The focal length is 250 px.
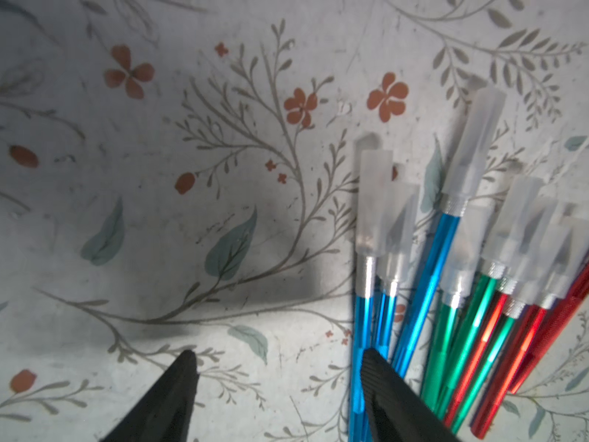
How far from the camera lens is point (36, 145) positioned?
73 millimetres

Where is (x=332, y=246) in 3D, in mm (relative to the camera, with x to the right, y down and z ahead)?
(17, 11, 111)

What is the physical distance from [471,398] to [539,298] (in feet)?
0.221

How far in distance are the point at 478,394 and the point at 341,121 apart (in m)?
0.190

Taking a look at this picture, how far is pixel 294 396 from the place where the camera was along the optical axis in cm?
12.9

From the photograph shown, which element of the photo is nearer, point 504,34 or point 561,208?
point 504,34

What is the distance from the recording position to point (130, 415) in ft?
0.201

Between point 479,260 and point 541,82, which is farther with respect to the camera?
point 479,260

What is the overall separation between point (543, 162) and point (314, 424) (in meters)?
0.173

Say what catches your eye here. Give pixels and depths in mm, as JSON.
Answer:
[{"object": "caps", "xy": [375, 207], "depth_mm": 106}, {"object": "outermost blue knife", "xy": [363, 318], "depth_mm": 119}, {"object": "knives", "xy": [447, 318], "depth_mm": 133}]

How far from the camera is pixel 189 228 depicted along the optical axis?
92 mm

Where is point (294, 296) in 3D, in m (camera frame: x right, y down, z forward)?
(0.000, 0.032, 0.113)

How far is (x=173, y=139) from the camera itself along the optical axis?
0.083 metres

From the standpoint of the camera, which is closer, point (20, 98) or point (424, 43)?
point (20, 98)

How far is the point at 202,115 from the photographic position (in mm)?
83

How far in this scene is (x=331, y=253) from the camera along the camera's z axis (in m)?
0.112

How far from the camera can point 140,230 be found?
88 mm

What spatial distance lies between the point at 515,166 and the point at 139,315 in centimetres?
18.1
